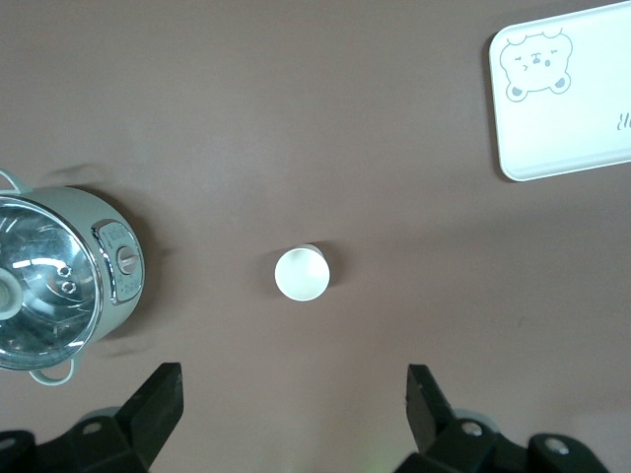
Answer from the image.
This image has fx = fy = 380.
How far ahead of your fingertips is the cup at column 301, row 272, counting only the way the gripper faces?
Roughly 0.380 m.
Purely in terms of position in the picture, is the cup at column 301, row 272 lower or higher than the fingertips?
Higher.
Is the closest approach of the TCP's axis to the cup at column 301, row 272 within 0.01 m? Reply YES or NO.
NO
